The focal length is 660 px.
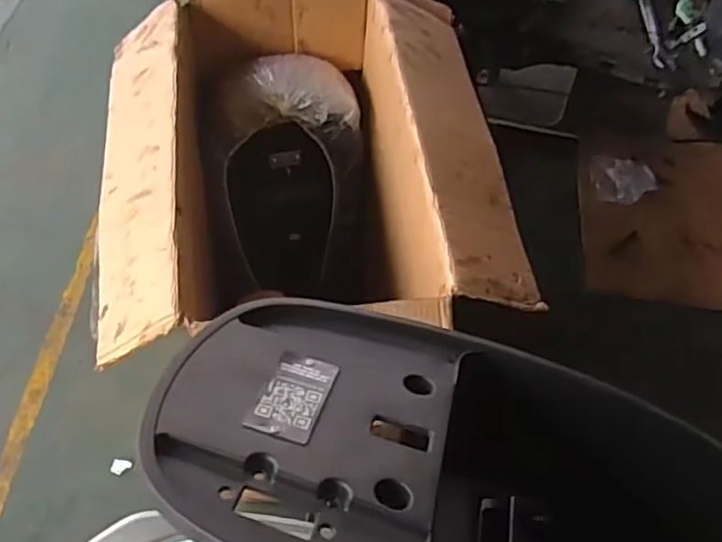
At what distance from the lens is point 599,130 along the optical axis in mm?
1955

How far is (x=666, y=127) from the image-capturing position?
6.339 feet

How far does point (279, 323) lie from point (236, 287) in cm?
85.5

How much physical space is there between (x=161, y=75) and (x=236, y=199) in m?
0.51

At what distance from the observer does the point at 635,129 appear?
194.8 cm

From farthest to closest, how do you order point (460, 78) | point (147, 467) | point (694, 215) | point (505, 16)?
point (694, 215), point (505, 16), point (460, 78), point (147, 467)

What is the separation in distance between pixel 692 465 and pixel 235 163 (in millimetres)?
1161

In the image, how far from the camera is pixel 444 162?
95.9 centimetres

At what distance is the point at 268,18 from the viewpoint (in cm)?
117.5

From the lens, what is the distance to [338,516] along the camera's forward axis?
0.38 meters

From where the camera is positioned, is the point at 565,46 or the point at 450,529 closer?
the point at 450,529

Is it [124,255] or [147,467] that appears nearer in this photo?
[147,467]

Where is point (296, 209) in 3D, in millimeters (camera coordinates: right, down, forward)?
(-140, -129, 1410)

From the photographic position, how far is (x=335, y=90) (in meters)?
1.18

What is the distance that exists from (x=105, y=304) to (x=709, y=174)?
1.65 metres

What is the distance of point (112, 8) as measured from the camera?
207.2 cm

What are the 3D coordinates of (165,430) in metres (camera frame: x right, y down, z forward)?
(-0.121, 0.099, 0.395)

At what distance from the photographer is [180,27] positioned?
1086 mm

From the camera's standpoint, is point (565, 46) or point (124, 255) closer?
point (124, 255)

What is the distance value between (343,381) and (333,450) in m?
0.07

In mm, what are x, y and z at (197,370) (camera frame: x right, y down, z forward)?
(-113, 69, 445)

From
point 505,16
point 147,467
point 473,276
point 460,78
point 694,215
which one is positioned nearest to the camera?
point 147,467

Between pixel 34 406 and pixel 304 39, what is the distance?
95.8 cm
